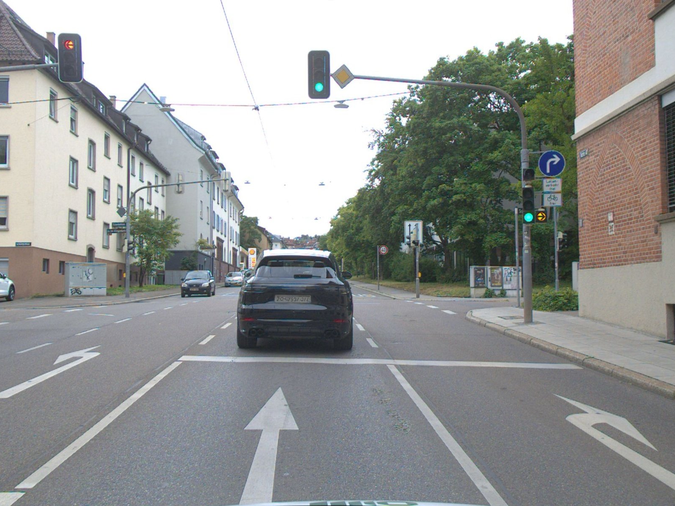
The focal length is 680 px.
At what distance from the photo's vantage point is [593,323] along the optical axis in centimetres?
1496

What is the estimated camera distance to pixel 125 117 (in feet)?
212

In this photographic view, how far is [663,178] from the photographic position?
504 inches

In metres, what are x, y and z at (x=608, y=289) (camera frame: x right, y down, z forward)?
(5.96, 0.75, 15.05)

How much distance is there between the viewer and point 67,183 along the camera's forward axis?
37784 millimetres

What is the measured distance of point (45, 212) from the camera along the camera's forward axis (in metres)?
34.6

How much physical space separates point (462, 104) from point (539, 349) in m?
32.3

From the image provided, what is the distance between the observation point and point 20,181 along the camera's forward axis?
109ft

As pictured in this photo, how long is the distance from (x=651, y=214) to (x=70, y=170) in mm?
32931

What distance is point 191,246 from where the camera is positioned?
64435mm

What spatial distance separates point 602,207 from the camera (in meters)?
15.4

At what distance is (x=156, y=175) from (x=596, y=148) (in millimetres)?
49778

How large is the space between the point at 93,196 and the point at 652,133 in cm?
3652

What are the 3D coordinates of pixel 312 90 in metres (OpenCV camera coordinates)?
(-0.57, -3.59, 15.78)

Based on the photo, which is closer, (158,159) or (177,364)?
(177,364)

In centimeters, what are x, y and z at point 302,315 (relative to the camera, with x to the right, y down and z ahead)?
(-55, 94, 1072)

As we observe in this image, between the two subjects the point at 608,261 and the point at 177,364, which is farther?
the point at 608,261

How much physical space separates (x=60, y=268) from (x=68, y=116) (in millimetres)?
8237

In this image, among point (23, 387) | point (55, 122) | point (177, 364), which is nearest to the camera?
point (23, 387)

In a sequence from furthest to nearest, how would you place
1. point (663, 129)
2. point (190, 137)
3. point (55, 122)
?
point (190, 137), point (55, 122), point (663, 129)

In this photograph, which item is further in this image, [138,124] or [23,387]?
[138,124]

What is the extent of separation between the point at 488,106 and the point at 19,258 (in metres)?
30.9

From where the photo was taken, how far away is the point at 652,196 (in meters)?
13.2
